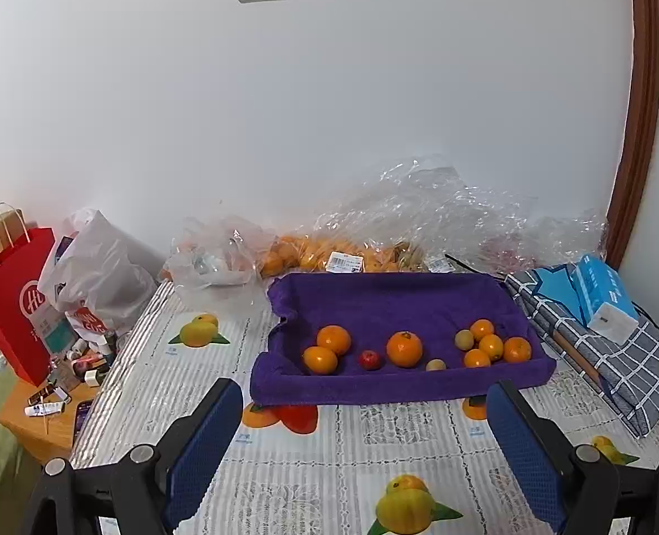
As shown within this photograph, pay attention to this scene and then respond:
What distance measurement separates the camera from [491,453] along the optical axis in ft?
0.936

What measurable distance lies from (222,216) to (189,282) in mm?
240

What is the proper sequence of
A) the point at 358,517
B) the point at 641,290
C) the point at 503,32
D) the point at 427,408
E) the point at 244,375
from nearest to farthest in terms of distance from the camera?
the point at 358,517 < the point at 427,408 < the point at 244,375 < the point at 503,32 < the point at 641,290

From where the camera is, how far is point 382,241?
0.601 metres

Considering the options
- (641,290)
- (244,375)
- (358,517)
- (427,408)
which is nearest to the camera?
(358,517)

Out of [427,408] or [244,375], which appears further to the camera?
[244,375]

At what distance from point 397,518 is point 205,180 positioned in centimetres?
61.3

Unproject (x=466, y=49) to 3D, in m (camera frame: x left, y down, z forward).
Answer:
(-0.232, -0.400, 0.490)

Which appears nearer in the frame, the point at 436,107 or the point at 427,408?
the point at 427,408

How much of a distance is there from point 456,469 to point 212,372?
0.298m

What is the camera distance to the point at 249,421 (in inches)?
13.00

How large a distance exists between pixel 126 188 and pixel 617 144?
3.557 feet

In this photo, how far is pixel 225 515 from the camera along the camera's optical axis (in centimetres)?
23.4

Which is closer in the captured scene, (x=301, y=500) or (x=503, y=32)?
(x=301, y=500)

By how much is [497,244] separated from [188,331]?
0.556 m

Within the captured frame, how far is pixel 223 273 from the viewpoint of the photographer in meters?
0.446

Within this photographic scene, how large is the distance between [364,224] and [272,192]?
18.2 centimetres

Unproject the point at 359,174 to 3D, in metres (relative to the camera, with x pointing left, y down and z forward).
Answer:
(-0.053, -0.169, 0.607)

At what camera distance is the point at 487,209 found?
0.601m

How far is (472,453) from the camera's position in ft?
0.946

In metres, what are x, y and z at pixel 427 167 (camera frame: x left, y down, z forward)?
(-0.179, -0.188, 0.600)

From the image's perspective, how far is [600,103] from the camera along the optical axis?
1.647ft

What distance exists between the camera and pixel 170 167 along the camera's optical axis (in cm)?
59.8
